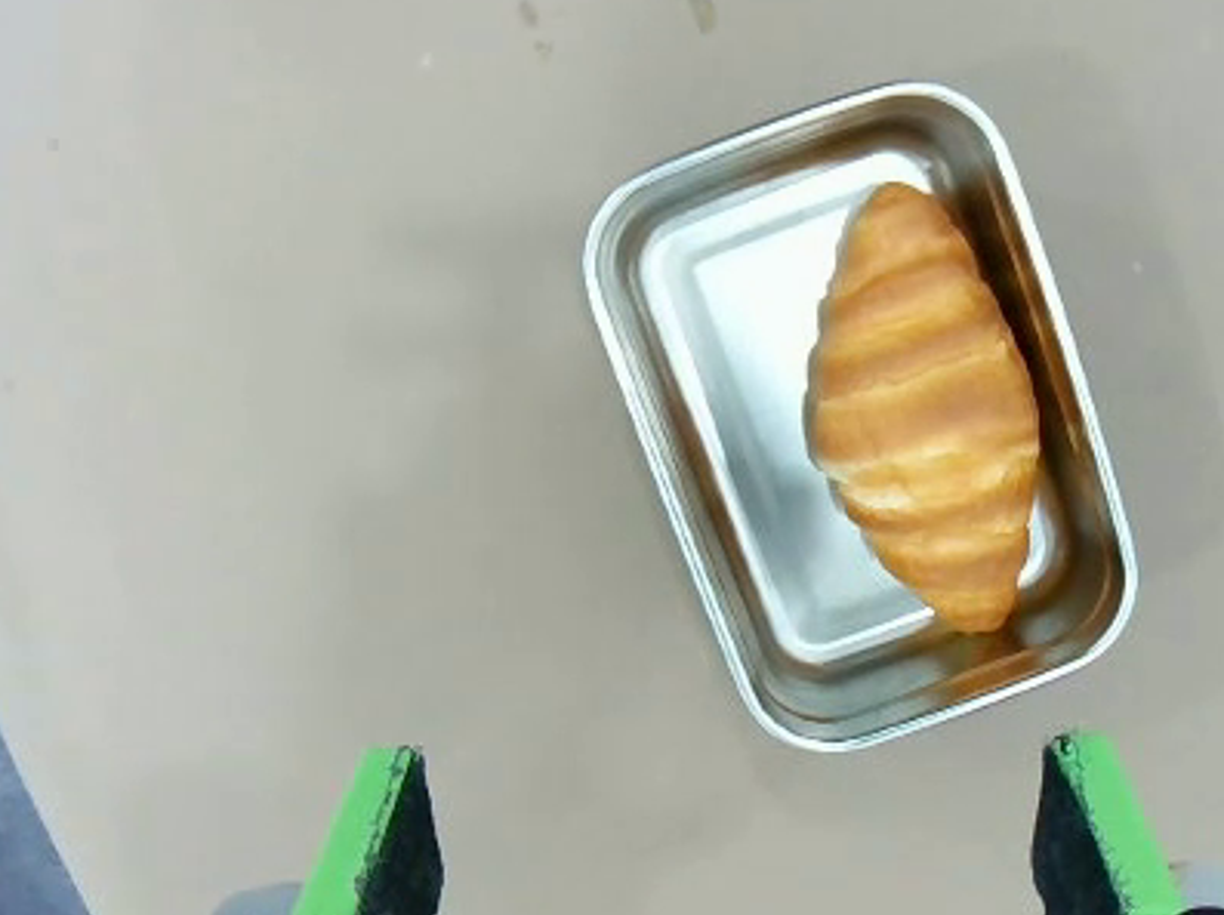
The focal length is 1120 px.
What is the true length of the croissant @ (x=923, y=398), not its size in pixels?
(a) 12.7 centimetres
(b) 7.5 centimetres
(a)
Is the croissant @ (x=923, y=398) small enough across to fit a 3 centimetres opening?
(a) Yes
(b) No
(b)
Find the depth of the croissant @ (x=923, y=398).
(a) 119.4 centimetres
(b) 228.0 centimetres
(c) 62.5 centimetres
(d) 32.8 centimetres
(d)
